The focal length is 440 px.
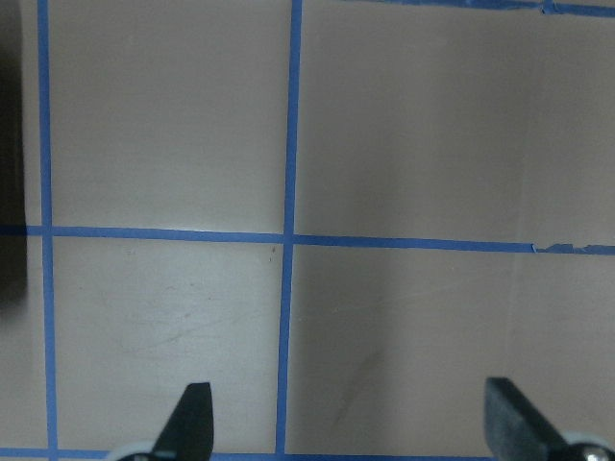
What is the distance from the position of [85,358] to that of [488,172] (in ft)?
1.50

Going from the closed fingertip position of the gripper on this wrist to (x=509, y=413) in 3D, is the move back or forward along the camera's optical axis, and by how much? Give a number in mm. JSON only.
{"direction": "back", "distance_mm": 34}

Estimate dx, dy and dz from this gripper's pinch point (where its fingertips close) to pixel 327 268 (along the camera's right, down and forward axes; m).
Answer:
(0.004, -0.019, 0.296)

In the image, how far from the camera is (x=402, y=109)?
0.44 metres

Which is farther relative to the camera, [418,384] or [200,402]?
[418,384]

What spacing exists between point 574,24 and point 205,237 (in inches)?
16.61

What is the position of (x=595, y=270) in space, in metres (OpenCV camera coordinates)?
(0.300, 0.043, 0.468)

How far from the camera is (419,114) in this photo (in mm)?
441

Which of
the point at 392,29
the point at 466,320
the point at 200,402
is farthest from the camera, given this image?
the point at 466,320

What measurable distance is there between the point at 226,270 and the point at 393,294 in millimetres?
174

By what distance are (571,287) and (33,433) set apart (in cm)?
59.0

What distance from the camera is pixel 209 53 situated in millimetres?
425

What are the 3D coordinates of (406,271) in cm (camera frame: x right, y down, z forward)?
(9.9, 4.3, 46.1)

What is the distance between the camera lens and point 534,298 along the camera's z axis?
1.541 feet

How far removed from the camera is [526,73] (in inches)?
17.30

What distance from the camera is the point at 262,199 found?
1.461ft

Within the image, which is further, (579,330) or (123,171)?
(579,330)

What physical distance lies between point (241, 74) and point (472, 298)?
1.071 feet

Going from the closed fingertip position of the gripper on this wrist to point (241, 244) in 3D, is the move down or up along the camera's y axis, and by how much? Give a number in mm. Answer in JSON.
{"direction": "up", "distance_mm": 44}

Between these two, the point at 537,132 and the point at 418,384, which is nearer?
the point at 537,132

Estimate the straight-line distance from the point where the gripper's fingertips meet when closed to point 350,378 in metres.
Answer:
0.33

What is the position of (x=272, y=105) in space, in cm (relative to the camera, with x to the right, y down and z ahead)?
(-3.8, -12.2, 43.4)

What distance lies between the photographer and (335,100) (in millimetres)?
436

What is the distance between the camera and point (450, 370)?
0.48 metres

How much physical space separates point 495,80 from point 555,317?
0.842ft

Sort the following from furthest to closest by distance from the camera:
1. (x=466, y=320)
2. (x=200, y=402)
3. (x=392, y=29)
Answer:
(x=466, y=320) > (x=392, y=29) > (x=200, y=402)

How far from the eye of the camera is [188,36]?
0.42 m
